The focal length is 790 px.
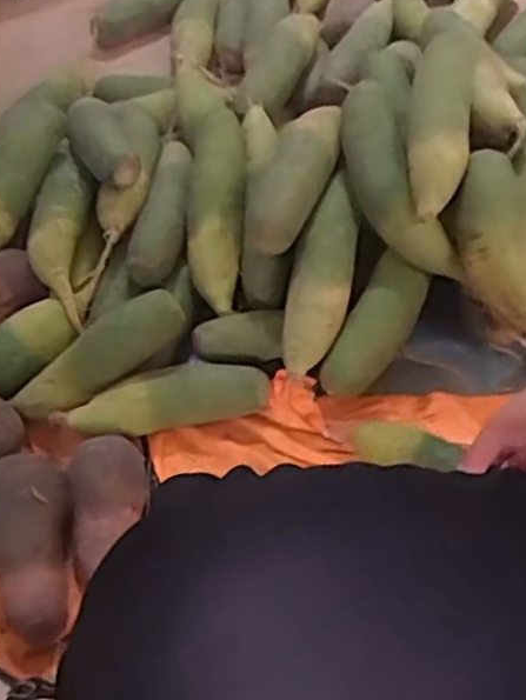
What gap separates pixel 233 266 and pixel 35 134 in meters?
0.249

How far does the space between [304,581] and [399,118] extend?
0.667m

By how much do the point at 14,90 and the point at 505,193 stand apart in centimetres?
80.0

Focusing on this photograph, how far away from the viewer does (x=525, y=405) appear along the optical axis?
1.920ft

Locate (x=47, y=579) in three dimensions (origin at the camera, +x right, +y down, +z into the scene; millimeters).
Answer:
(-177, 188, 619)

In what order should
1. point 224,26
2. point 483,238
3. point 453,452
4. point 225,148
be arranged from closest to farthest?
1. point 453,452
2. point 483,238
3. point 225,148
4. point 224,26

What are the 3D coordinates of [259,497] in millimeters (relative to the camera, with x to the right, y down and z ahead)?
(-1, 51, 267)

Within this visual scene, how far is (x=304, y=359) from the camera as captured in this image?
2.518 feet

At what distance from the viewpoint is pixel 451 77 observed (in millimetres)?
825

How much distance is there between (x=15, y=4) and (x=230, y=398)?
81.6 cm

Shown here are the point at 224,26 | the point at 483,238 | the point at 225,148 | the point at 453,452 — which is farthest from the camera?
the point at 224,26

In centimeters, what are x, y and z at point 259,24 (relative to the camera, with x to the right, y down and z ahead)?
(-0.8, -45.3, 119.4)

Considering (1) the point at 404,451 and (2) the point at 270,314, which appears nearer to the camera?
(1) the point at 404,451

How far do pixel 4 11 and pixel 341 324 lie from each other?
31.41 inches

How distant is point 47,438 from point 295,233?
321mm

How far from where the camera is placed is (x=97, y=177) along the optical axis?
87.9 cm

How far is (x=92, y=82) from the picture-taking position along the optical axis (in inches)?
43.72

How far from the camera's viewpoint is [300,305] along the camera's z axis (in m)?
0.768

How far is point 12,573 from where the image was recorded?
2.003ft

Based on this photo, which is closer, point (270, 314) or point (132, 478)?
point (132, 478)

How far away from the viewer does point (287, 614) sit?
238 mm

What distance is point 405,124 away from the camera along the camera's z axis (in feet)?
2.724

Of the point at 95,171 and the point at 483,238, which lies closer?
the point at 483,238
